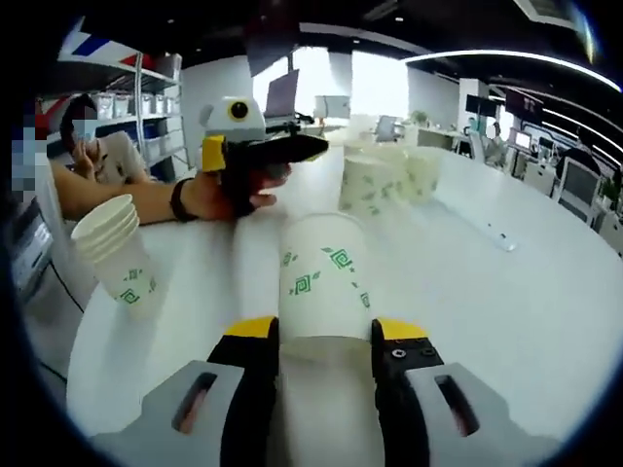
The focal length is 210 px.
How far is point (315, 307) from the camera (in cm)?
9.8
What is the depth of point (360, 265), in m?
0.12
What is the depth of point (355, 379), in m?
0.10
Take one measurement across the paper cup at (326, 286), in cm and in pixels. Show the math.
True size ≈ 5.1 cm
Endpoints: (279, 286), (367, 286)
Size in pixels = 367 - 279 = 88 px
